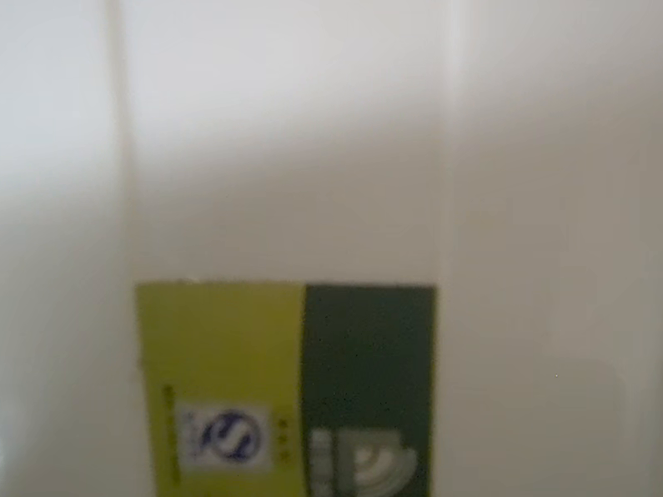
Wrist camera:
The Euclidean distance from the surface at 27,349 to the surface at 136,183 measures 2.2 centimeters.
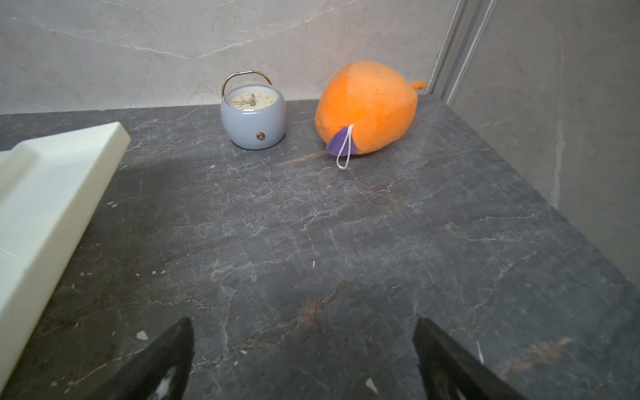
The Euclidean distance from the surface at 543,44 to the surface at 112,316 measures 55.1 centimeters.
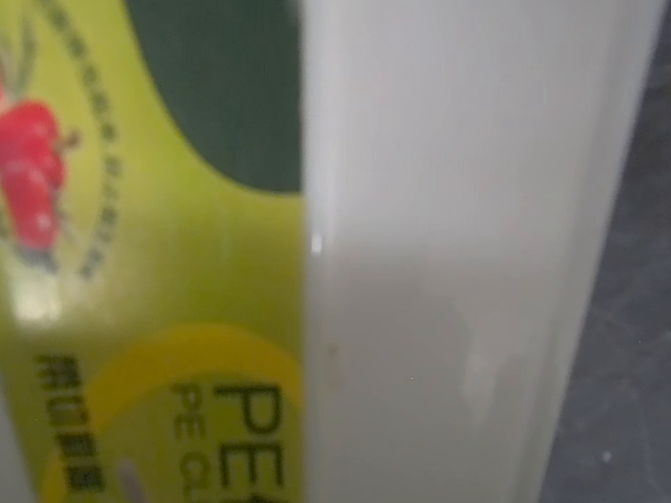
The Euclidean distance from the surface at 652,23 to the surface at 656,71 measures 0.6 centimeters.
